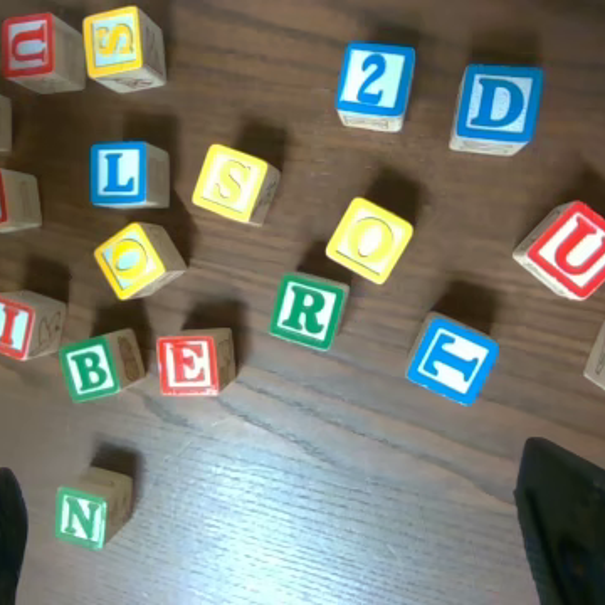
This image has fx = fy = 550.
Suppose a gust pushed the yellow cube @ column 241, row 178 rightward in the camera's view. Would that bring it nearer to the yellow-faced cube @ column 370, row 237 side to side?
yes
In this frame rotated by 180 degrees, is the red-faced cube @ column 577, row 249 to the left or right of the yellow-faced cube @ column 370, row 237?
left
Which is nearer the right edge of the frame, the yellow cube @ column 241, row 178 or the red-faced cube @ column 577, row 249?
the red-faced cube
